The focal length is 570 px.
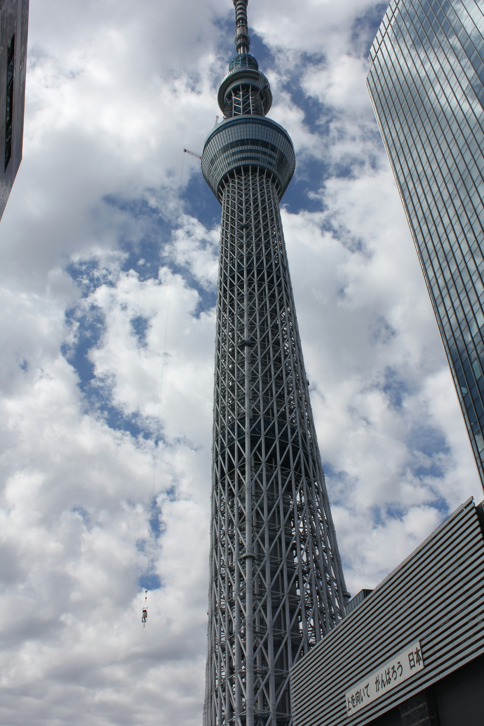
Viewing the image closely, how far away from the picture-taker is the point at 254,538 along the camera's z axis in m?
63.1

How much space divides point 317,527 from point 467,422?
2052 cm

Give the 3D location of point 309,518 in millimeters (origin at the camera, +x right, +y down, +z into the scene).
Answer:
(7778, 17950, 66250)

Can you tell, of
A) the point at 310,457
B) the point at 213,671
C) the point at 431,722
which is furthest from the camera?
the point at 310,457

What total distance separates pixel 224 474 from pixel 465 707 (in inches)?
1876

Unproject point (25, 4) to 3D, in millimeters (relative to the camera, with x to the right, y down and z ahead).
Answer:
(-13404, -22215, 35594)

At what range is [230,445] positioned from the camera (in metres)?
72.3

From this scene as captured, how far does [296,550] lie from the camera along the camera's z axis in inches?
2468

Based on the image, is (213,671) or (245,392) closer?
(213,671)

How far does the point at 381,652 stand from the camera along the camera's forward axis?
3412 cm

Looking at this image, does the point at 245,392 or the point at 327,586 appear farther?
the point at 245,392

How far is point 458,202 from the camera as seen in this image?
70375mm

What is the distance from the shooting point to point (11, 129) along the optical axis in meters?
34.5

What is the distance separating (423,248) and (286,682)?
56133 millimetres

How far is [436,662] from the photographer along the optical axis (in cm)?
2844

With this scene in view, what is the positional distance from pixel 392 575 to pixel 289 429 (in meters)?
37.6

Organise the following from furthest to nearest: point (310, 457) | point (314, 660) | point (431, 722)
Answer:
point (310, 457), point (314, 660), point (431, 722)

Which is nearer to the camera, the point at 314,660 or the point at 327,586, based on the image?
the point at 314,660

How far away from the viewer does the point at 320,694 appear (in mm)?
41812

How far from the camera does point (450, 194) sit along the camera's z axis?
7262 centimetres

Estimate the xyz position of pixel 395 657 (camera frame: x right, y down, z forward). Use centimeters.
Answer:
(862, 1650, 3216)

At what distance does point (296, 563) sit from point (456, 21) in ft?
240

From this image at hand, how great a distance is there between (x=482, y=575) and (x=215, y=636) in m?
42.2
